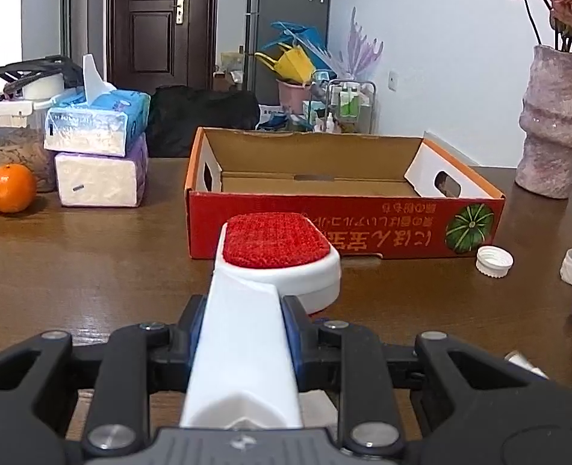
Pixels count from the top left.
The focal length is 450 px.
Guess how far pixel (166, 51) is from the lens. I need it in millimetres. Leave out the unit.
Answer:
4355
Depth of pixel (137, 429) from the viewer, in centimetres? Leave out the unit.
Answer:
6.3
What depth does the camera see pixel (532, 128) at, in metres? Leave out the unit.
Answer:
0.644
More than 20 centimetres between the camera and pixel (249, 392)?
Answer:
No
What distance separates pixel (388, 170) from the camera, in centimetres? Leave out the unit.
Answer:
65.1
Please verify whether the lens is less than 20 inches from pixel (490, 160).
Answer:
No
